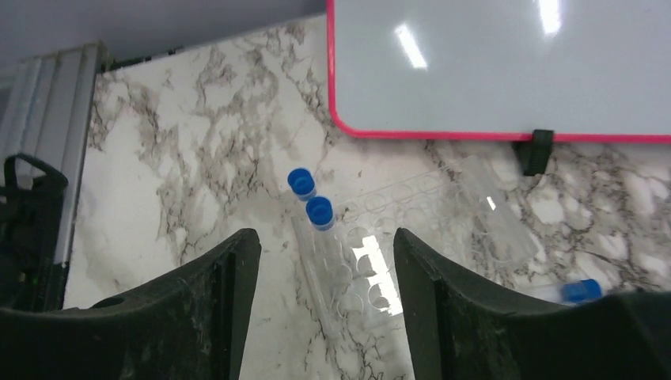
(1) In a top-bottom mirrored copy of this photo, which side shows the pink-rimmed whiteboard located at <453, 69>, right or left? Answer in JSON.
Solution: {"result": "right"}
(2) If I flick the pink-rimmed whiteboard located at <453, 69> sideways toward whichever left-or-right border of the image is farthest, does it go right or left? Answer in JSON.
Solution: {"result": "left"}
